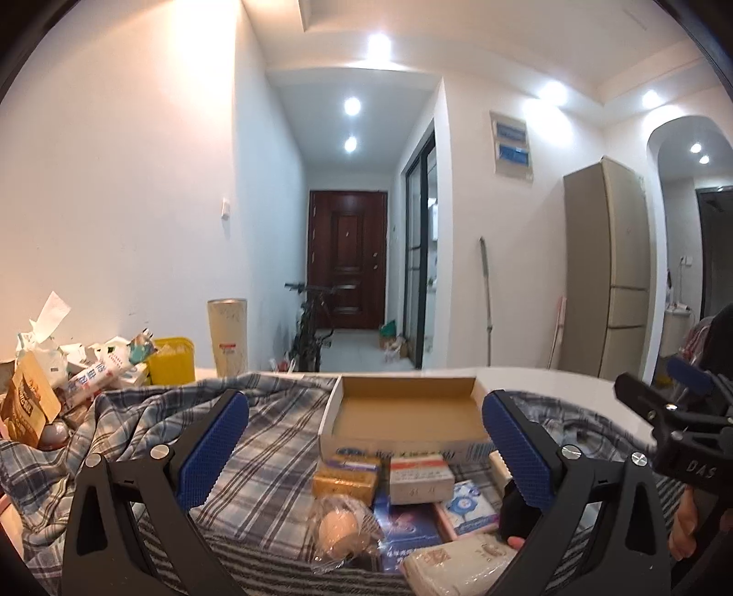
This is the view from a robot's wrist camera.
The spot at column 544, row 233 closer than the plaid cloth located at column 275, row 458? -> no
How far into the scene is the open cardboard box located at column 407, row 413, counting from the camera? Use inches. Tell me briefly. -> Approximately 16.3 inches.
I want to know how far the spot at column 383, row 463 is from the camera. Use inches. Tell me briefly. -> Somewhere near 11.3 inches.
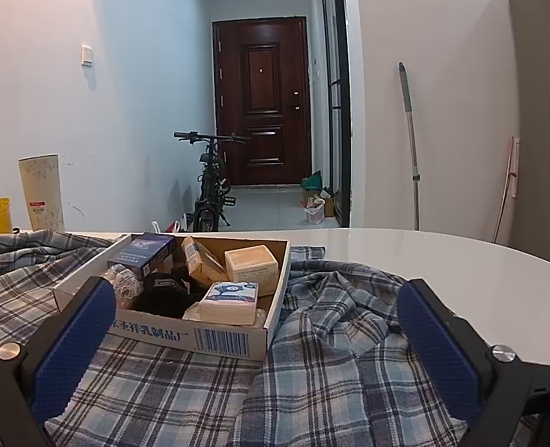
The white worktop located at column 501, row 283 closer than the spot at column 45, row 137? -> yes
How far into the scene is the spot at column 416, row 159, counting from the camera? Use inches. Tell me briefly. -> Approximately 60.4 inches.
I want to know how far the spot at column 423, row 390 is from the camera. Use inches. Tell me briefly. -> Somewhere near 9.1 inches.
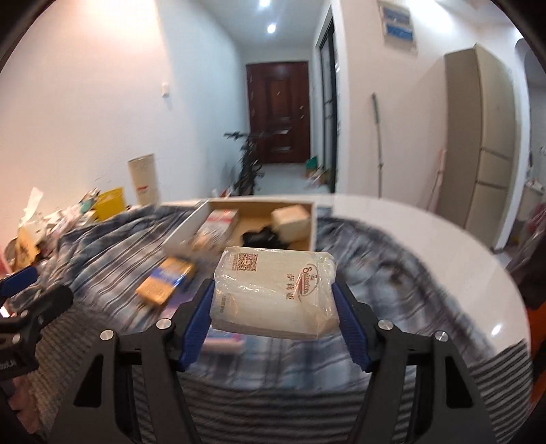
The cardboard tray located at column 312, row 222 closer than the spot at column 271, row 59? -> yes
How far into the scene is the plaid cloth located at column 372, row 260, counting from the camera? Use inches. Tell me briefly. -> Approximately 11.6 inches.
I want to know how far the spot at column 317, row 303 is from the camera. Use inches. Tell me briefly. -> Somewhere near 4.0 inches.
